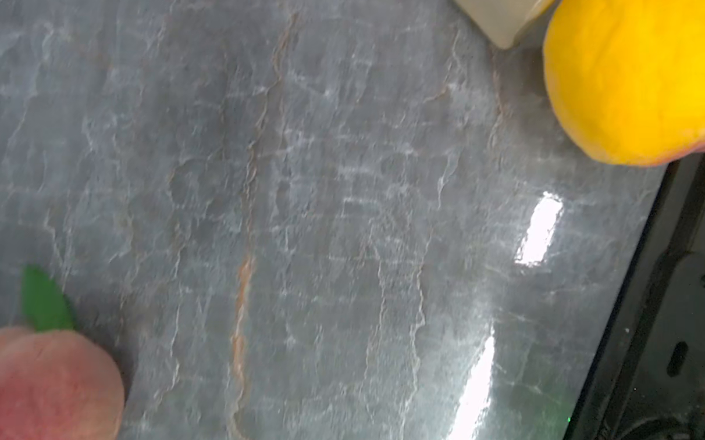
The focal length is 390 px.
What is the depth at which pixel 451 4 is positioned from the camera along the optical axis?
0.553ft

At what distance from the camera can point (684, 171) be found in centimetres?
16.2

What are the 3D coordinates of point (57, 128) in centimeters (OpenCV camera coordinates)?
(-13.8, -4.2, 20.2)

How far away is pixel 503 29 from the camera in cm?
14.8

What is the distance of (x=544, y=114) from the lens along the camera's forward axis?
0.555ft

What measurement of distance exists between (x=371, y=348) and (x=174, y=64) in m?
0.156

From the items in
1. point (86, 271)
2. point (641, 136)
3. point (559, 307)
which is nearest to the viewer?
point (641, 136)

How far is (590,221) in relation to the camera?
173 mm

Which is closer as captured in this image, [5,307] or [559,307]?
[559,307]

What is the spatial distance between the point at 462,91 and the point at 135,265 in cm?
17.4

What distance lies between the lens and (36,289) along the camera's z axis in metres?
0.214

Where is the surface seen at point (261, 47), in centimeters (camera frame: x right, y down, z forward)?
(-4.2, -7.6, 18.4)

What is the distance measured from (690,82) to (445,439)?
175mm

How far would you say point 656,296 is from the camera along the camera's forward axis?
15.8cm

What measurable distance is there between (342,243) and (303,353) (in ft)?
0.176

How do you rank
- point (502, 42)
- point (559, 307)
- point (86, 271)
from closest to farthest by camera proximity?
point (502, 42)
point (559, 307)
point (86, 271)

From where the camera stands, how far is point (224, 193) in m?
0.195

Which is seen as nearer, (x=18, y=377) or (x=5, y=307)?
(x=18, y=377)

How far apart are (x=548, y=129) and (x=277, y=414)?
0.599ft

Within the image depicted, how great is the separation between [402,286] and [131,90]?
0.155 meters

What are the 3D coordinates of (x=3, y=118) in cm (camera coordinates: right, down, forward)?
(-16.3, -4.7, 20.5)

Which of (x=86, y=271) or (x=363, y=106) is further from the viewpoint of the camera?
(x=86, y=271)

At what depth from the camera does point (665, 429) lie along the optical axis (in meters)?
0.145
